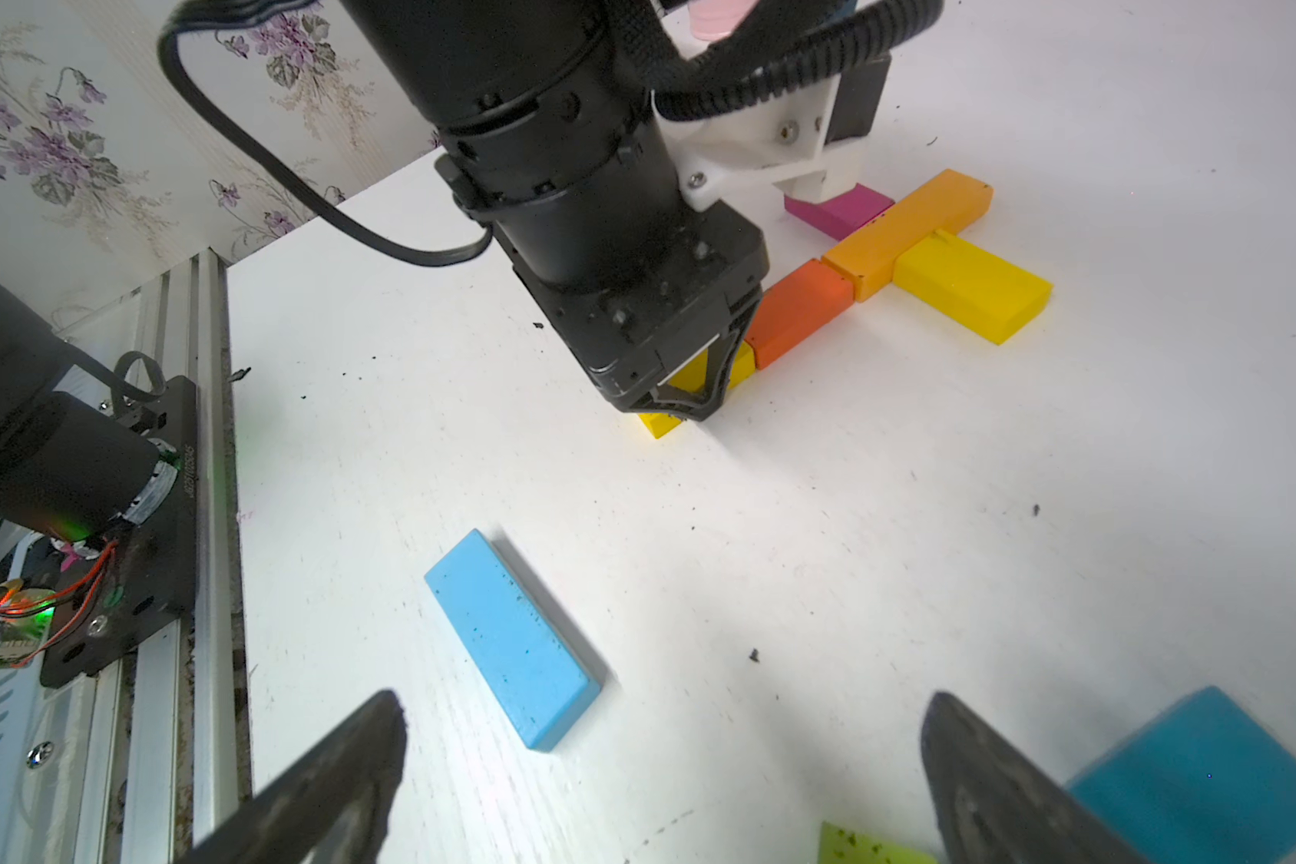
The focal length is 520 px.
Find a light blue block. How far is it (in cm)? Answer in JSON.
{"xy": [542, 686], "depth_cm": 18.4}
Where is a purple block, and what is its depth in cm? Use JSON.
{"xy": [839, 215], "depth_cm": 29.0}
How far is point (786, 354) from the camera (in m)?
0.258
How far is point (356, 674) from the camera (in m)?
0.220
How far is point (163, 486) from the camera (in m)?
0.298
